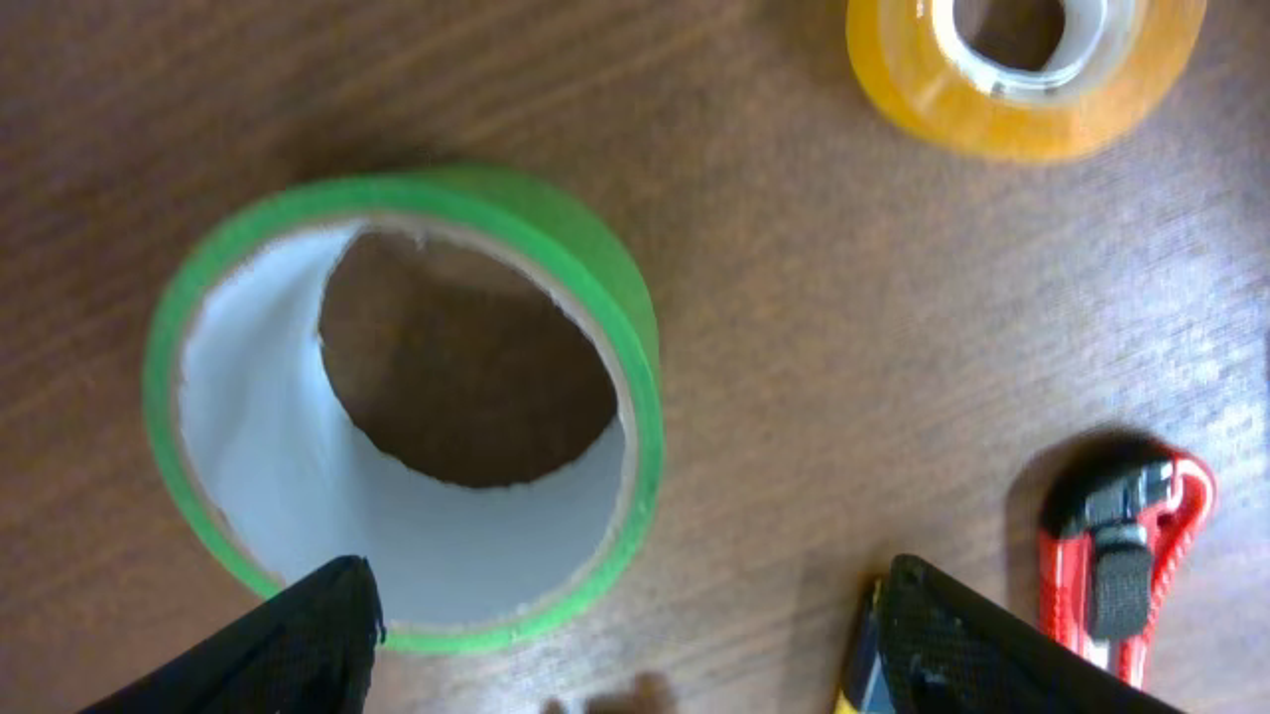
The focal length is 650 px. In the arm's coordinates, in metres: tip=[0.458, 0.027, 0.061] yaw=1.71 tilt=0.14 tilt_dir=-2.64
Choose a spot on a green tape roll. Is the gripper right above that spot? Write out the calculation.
Green tape roll: pixel (483, 205)
Going straight down, the gripper lands at: (636, 517)
Error right in the image ≈ -0.024 m
Error up in the image ≈ 0.054 m
Image right, in the arm's axes = (cos(yaw), sin(yaw)) = (cos(1.71), sin(1.71)) = (-0.139, 0.990)
Image up, in the arm's axes = (-sin(yaw), cos(yaw)) = (-0.990, -0.139)
Move = error right × image right + error up × image up = -0.024 × (-0.139, 0.990) + 0.054 × (-0.990, -0.139) = (-0.050, -0.031) m
Goal = tip + move = (0.458, 0.027) + (-0.050, -0.031) = (0.408, -0.004) m
Distance to move = √((-0.050)² + (-0.031)²) = 0.059 m
Lined up (within 0.02 m)? 0.059 ≥ 0.02, so no
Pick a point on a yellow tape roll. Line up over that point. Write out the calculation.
Yellow tape roll: pixel (989, 110)
Going straight down, the gripper lands at: (636, 517)
Error right in the image ≈ 0.063 m
Error up in the image ≈ 0.069 m
Image right, in the arm's axes = (cos(yaw), sin(yaw)) = (cos(1.71), sin(1.71)) = (-0.139, 0.990)
Image up, in the arm's axes = (-sin(yaw), cos(yaw)) = (-0.990, -0.139)
Move = error right × image right + error up × image up = 0.063 × (-0.139, 0.990) + 0.069 × (-0.990, -0.139) = (-0.077, 0.053) m
Goal = tip + move = (0.458, 0.027) + (-0.077, 0.053) = (0.381, 0.080) m
Distance to move = √((-0.077)² + 0.053²) = 0.093 m
Already lined up (within 0.02 m)? 0.093 ≥ 0.02, so no
